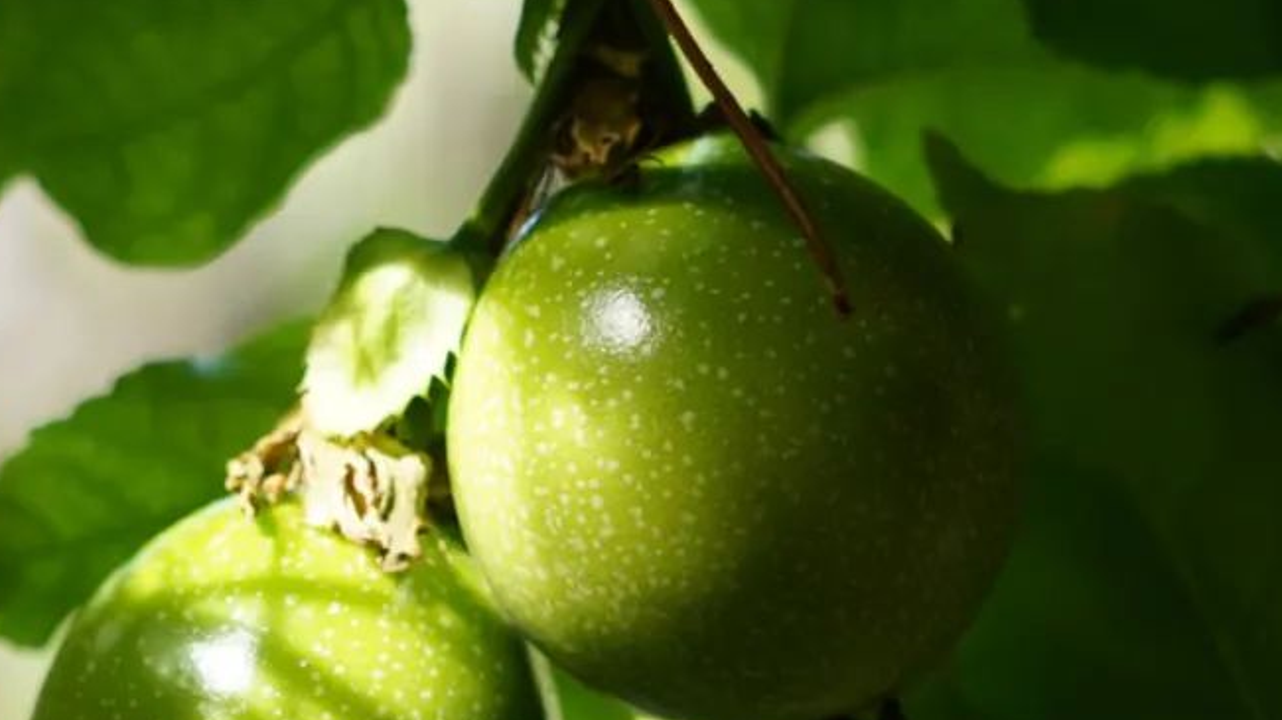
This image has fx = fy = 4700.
<question>How far does the camera sit from the green passion fruit at [732, 444]?
1: 222 millimetres
2: 421 millimetres</question>
<answer>2</answer>
<question>If I'm looking through this camera, how far away is the surface at [322, 46]?
1: 485 millimetres
2: 715 millimetres</question>
<answer>1</answer>
<question>Need depth of the surface at [829, 326] from the camera.
1: 853 millimetres
2: 1726 millimetres
3: 421 millimetres</question>
<answer>3</answer>
